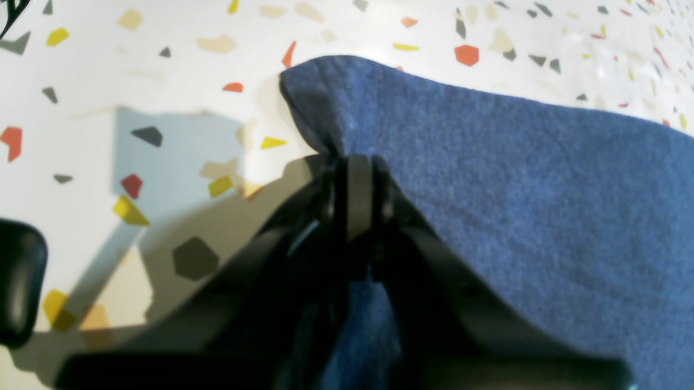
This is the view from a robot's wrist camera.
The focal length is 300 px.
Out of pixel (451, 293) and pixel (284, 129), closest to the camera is pixel (451, 293).
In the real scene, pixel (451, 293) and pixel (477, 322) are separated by 8 millimeters, point to point.
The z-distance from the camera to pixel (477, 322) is 56 millimeters.
